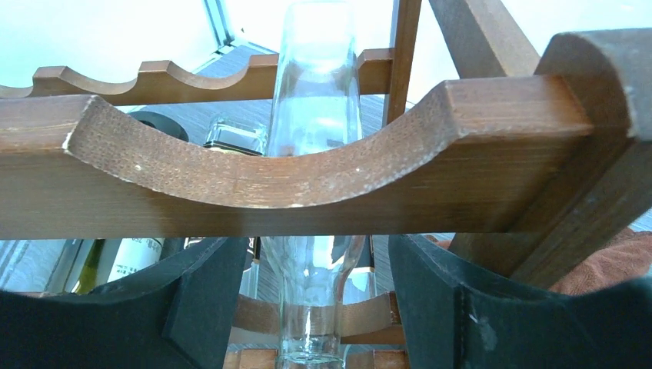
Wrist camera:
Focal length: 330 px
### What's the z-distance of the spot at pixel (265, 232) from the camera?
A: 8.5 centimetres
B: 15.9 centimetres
A

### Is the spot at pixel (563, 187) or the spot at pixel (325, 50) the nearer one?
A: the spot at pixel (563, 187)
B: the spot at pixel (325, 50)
A

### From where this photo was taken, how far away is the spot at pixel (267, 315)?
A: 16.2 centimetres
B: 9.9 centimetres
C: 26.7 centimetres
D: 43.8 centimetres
A

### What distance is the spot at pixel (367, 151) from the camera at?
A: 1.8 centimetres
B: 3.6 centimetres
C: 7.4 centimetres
C

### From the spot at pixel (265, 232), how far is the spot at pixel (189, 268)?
2.5 centimetres

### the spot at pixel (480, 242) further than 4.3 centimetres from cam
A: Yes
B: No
A

